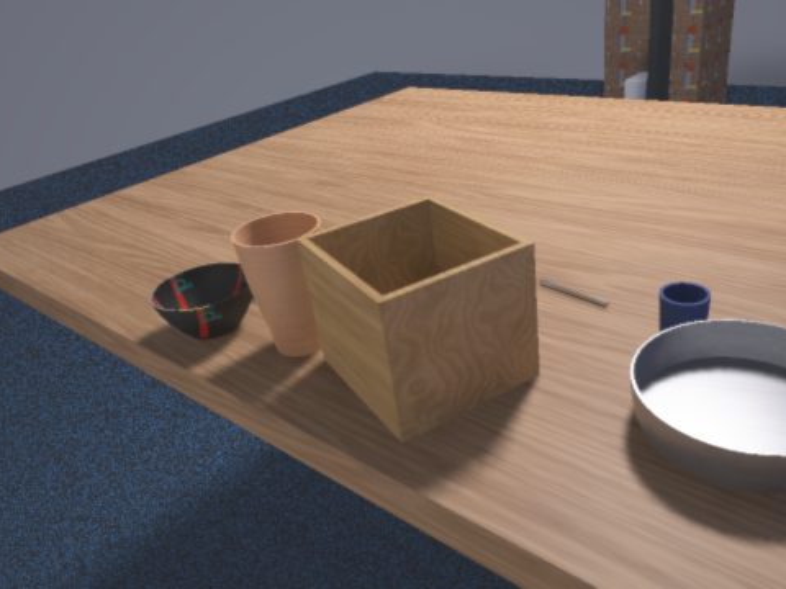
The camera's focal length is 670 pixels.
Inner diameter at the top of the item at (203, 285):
8.1 centimetres
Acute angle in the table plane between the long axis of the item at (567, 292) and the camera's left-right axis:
50 degrees
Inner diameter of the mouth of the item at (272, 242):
6.0 centimetres
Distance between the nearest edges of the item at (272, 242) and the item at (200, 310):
2.3 centimetres
